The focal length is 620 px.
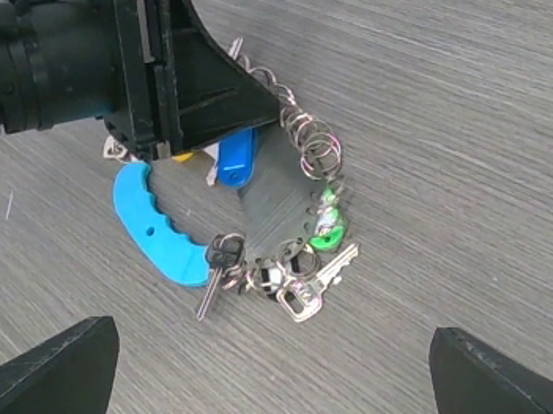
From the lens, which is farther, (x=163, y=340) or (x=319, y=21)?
(x=319, y=21)

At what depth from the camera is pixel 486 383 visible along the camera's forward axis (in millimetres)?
108

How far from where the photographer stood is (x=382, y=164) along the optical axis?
13.66 inches

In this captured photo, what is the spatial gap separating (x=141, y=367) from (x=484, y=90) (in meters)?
0.253

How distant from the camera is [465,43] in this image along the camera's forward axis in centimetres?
35.3

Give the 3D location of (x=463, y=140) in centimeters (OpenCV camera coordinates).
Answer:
(10.0, -3.5, 33.1)

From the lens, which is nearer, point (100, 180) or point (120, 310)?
point (120, 310)

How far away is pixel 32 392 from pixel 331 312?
0.783 ft

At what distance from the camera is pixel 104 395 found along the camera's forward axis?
14.1cm

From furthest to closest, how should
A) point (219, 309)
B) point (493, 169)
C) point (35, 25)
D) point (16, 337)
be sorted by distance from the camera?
1. point (16, 337)
2. point (219, 309)
3. point (493, 169)
4. point (35, 25)

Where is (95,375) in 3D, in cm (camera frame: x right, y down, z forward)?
(-4.0, 3.7, 13.4)

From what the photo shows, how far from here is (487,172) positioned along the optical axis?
0.319 metres

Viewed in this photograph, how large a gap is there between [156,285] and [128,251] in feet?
0.118

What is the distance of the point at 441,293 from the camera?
0.305 metres

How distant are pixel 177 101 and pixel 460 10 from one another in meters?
0.172

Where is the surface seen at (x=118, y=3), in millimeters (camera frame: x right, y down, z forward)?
(-68, -87, 274)

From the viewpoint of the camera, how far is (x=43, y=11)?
27.5 centimetres

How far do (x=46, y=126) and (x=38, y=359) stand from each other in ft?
0.667

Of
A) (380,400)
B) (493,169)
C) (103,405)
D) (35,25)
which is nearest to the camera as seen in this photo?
(103,405)

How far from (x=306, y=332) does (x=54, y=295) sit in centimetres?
19.1

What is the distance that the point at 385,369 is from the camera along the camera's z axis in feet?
0.993

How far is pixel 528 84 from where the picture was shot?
327 mm
